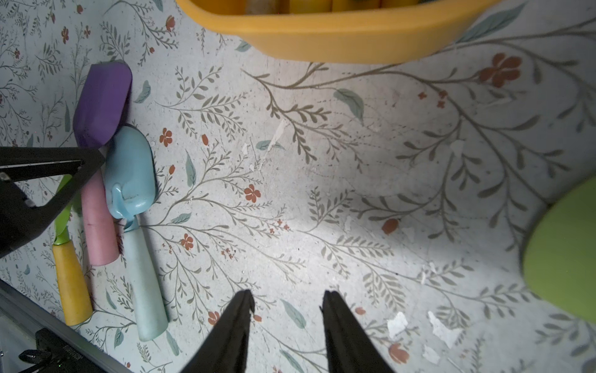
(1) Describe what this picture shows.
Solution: Colourful toy garden tools lie on a floral-patterned surface, with a yellow container at the top, a green object at the right and dark gripper parts at the edges.
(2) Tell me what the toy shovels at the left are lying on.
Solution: The toy shovels are lying on a cloth with a floral pattern.
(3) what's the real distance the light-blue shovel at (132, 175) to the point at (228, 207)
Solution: 0.108 m
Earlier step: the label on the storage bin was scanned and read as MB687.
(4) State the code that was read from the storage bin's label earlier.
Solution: The code read from the storage bin's label was MB687.
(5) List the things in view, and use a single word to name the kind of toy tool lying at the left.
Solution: Shovels
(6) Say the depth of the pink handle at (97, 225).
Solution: 0.221 m
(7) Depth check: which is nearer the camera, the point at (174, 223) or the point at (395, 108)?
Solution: the point at (395, 108)
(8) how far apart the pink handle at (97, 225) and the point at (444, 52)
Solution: 0.327 m
